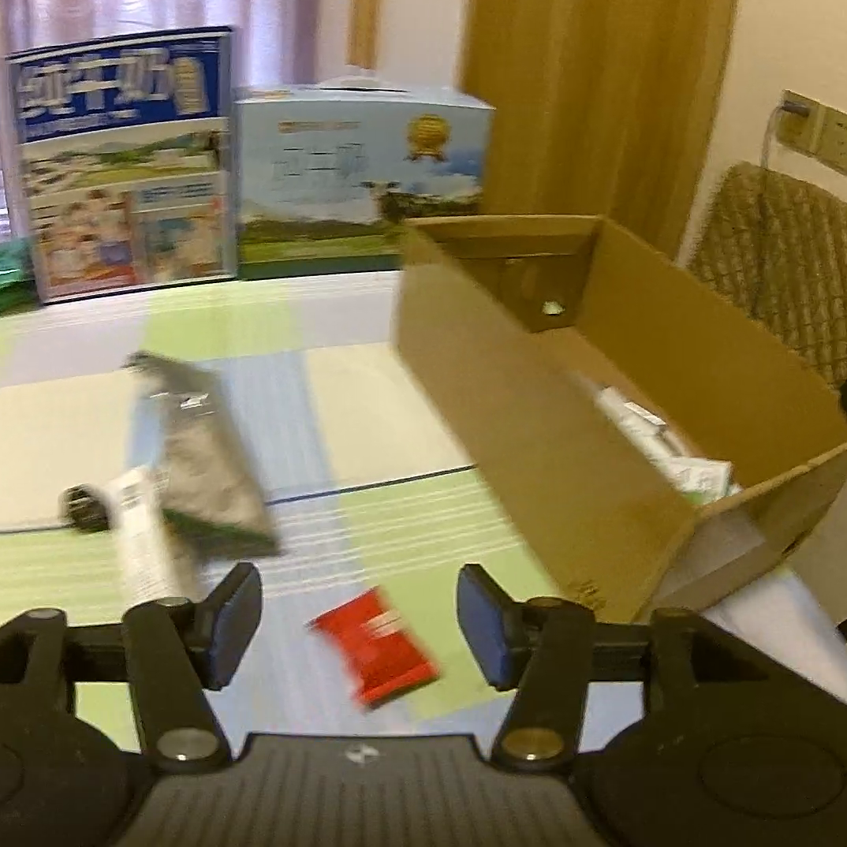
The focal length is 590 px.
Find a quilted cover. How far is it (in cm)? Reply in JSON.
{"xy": [816, 282], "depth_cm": 63.1}
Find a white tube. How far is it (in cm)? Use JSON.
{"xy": [146, 536], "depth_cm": 30.5}
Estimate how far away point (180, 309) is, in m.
0.577
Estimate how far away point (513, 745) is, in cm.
6.0
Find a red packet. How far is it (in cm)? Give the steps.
Position in the image: (378, 647)
Edge pixels: (344, 667), (408, 629)
Span in the image = √((408 − 344)² + (667 − 629)²) = 74 px
True span ≈ 4.0 cm
Distance = focal length × true span ÷ span in the image = 590 × 4.0 ÷ 74 = 31.9 cm
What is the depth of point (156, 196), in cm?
53.7
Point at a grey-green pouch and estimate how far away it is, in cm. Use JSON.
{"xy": [201, 452], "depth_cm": 35.2}
